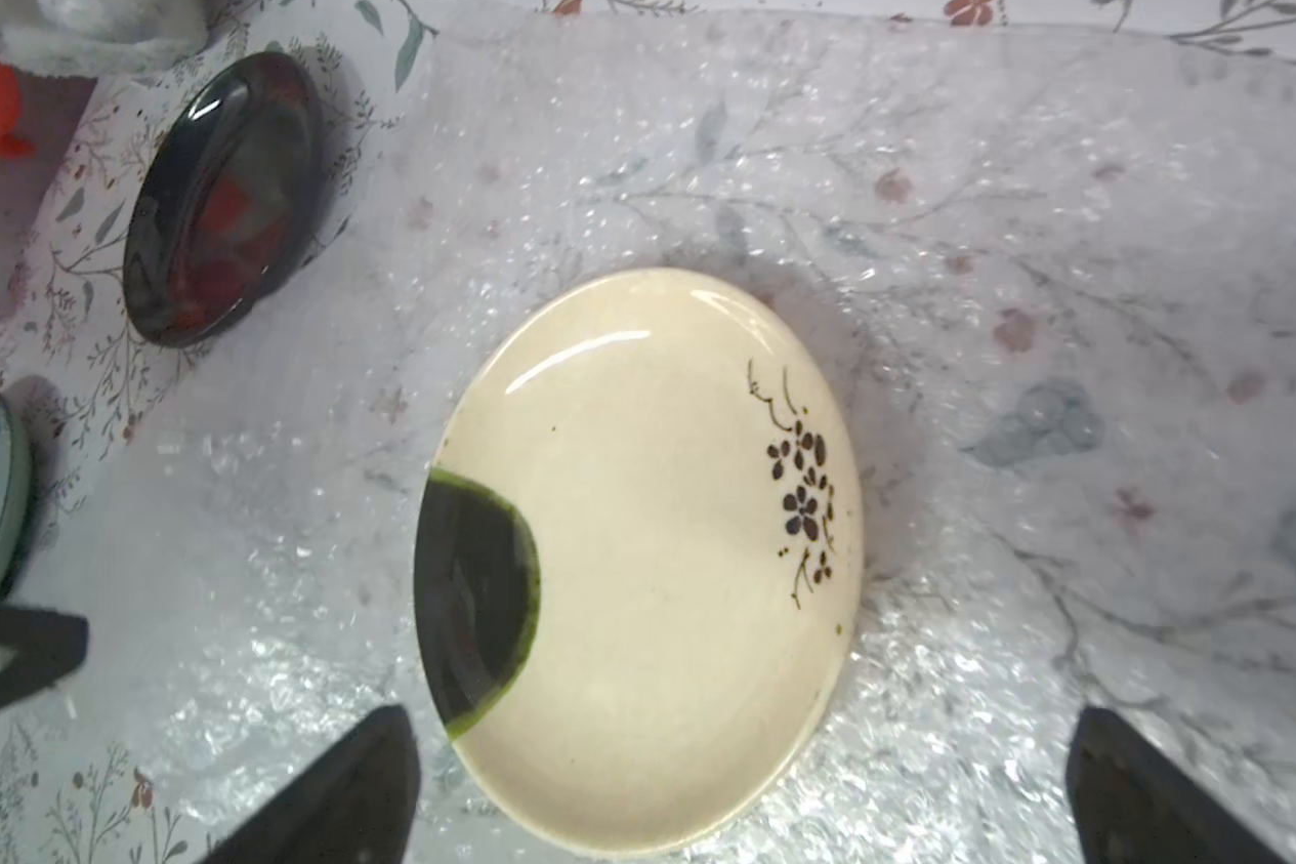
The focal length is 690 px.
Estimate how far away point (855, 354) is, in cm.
20.5
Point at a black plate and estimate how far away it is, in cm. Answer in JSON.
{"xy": [227, 198], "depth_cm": 35.3}
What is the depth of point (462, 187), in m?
0.301
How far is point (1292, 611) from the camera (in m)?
0.149
